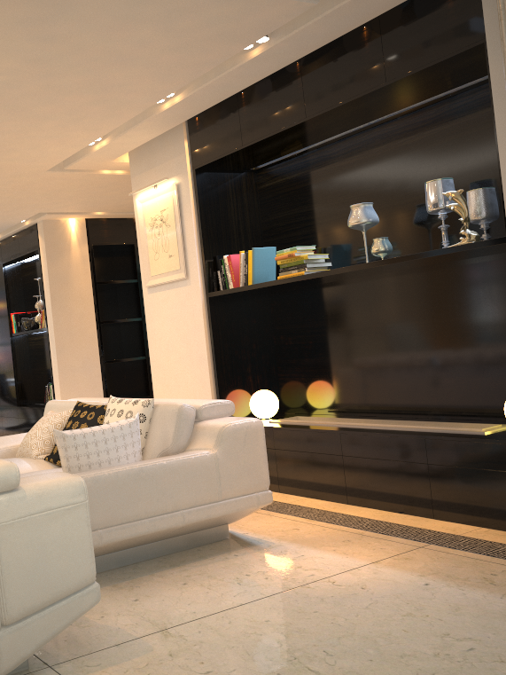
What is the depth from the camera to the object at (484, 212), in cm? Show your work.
Edge pixels: (479, 187), (486, 239)
Real size parallel to the image plane ≈ 28.0 cm
Apparent size = √((486 − 479)² + (239 − 187)²) = 52 px
Focal length ≈ 790 px
Distance from the camera = focal length × real size ÷ apparent size = 790 × 28.0 ÷ 52 = 425.4 cm
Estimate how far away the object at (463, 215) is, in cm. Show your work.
Edge pixels: (453, 190), (470, 243)
Real size parallel to the image plane ≈ 28.1 cm
Apparent size = √((470 − 453)² + (243 − 190)²) = 56 px
Distance from the camera = focal length × real size ÷ apparent size = 790 × 28.1 ÷ 56 = 396.4 cm
